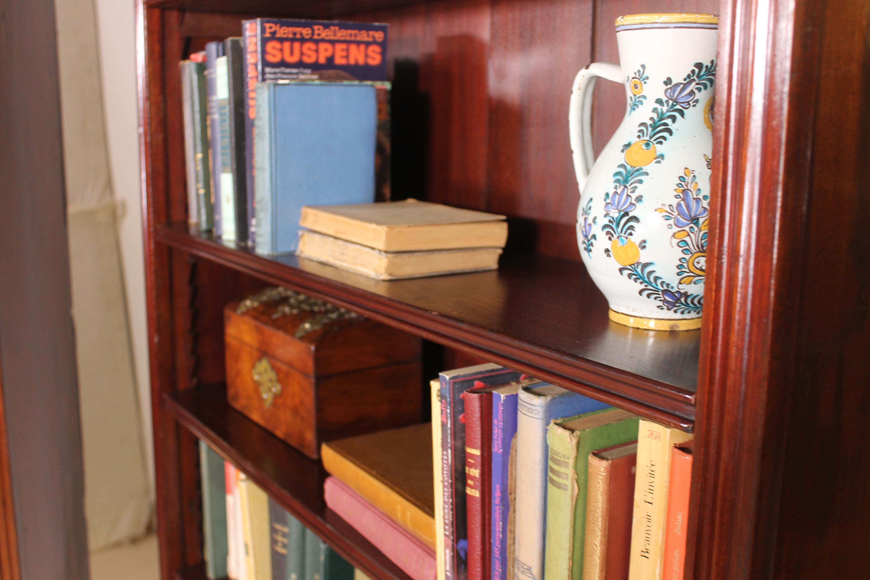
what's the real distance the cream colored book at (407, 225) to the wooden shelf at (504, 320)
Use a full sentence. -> The straight-line distance between the cream colored book at (407, 225) and the wooden shelf at (504, 320) is 17.7cm.
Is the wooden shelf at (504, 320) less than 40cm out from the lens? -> no
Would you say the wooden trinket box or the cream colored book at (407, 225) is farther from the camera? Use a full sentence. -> Of the wooden trinket box and the cream colored book at (407, 225), the one sitting further away is the wooden trinket box.
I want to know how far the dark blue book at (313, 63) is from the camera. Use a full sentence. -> As far as I can tell, the dark blue book at (313, 63) is 122.4cm from the camera.
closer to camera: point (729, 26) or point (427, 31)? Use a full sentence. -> Of point (729, 26) and point (427, 31), the shallower in depth is point (729, 26).
